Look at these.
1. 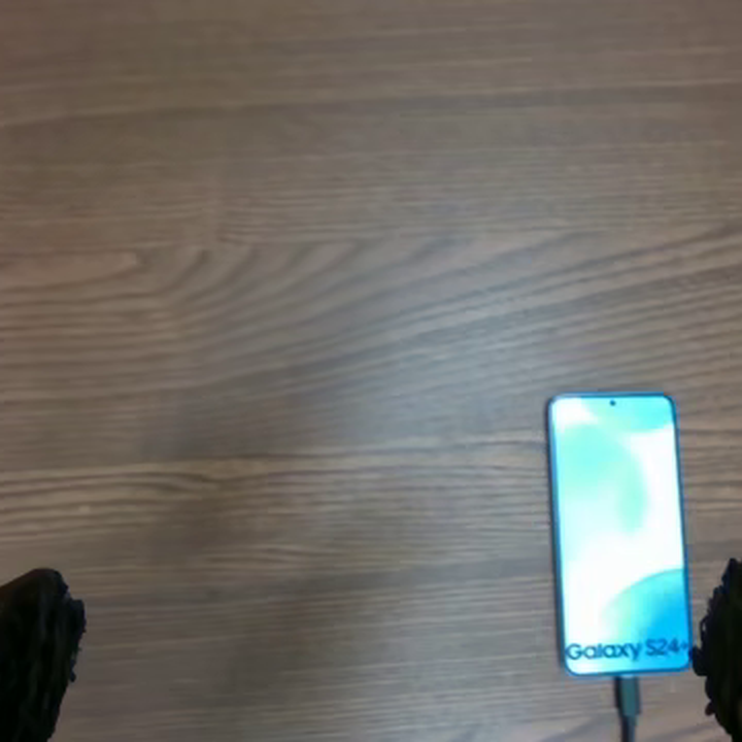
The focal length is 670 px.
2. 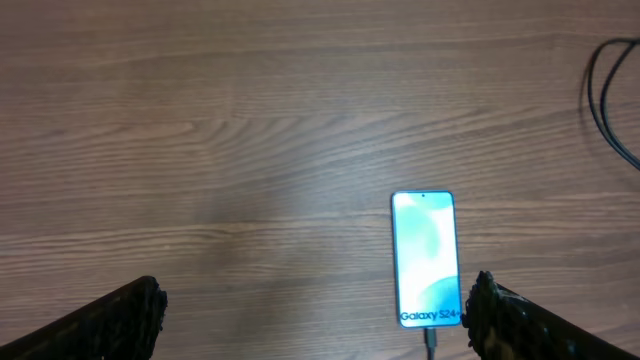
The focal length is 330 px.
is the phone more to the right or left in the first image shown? right
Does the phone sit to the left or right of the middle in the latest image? right
